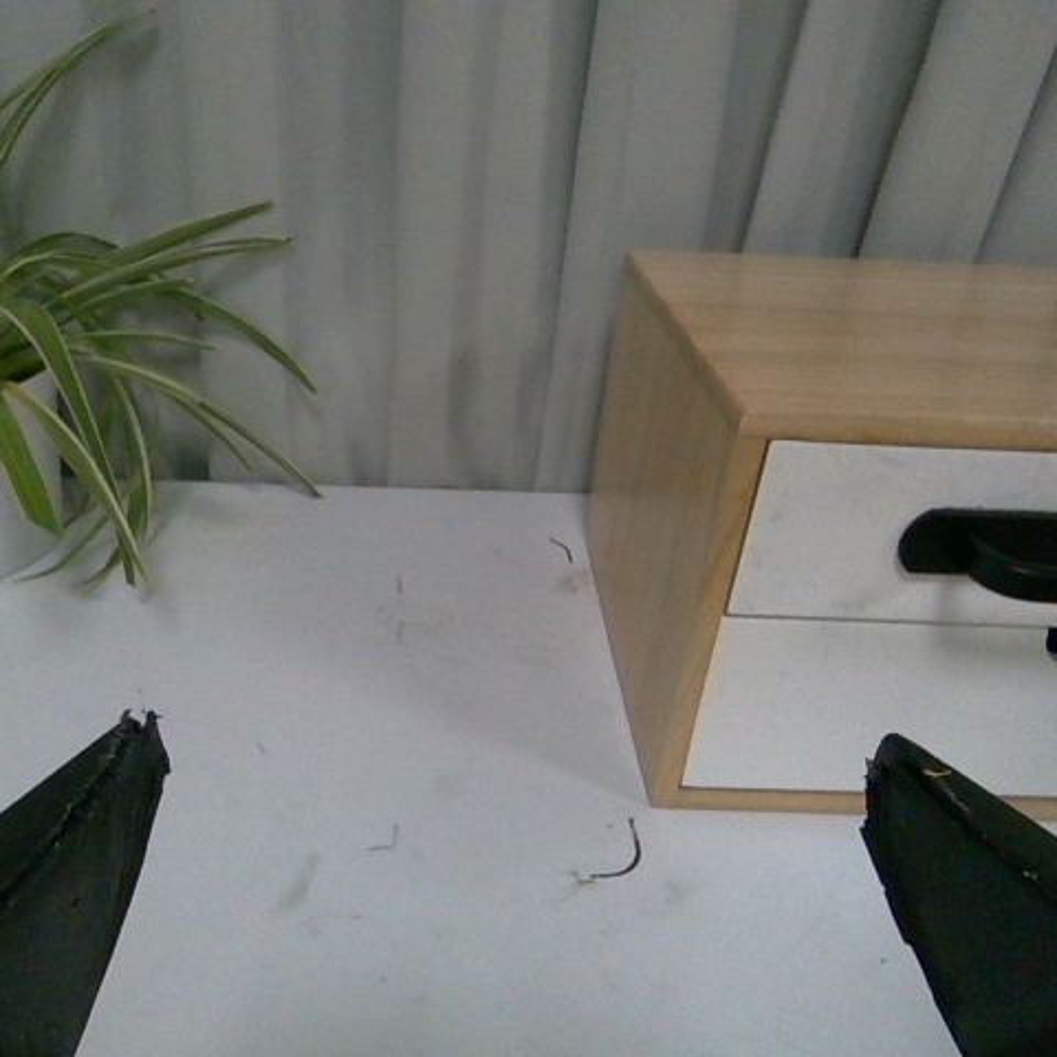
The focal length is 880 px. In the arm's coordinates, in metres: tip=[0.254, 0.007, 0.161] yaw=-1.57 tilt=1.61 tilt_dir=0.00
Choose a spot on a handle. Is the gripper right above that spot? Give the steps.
Handle: at (1018, 553)
Going straight down, the gripper lands: below the image
Offset right in the image ≈ 0.220 m
Offset up in the image ≈ 0.207 m
Image right, in the arm's axes = (cos(yaw), sin(yaw)) = (cos(-1.57), sin(-1.57)) = (0.001, -1.000)
Image up, in the arm's axes = (-sin(yaw), cos(yaw)) = (1.000, 0.001)
Move = offset right × image right + offset up × image up = 0.220 × (0.001, -1.000) + 0.207 × (1.000, 0.001) = (0.207, -0.220) m
New position = tip + move = (0.254, 0.007) + (0.207, -0.220) = (0.461, -0.213) m
Distance to move = √(0.207² + (-0.220)²) = 0.302 m
Lined up (within 0.02 m)? 0.302 ≥ 0.02, so no
